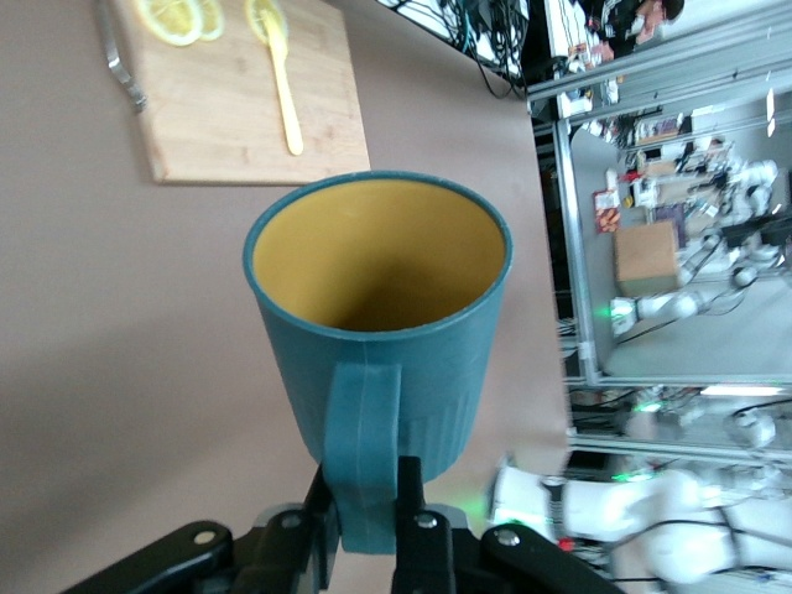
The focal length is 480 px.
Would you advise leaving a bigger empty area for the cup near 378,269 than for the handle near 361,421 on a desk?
yes
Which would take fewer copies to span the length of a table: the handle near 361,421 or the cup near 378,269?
the cup
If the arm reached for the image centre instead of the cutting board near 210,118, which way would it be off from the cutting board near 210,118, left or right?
right
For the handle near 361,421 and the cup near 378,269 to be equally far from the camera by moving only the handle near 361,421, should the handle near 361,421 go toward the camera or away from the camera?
away from the camera
